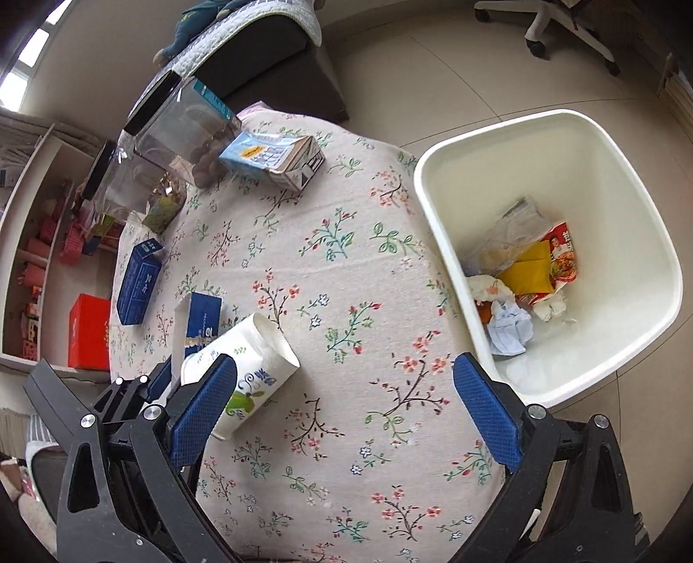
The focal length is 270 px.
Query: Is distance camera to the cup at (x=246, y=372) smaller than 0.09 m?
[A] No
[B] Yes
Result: A
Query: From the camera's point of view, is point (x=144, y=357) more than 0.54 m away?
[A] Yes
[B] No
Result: B
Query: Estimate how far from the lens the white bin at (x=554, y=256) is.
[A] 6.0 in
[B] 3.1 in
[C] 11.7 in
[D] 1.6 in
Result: C
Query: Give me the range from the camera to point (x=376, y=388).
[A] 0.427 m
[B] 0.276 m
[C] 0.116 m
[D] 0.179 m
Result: D
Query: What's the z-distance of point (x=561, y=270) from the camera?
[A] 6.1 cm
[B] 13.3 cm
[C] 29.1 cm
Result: C
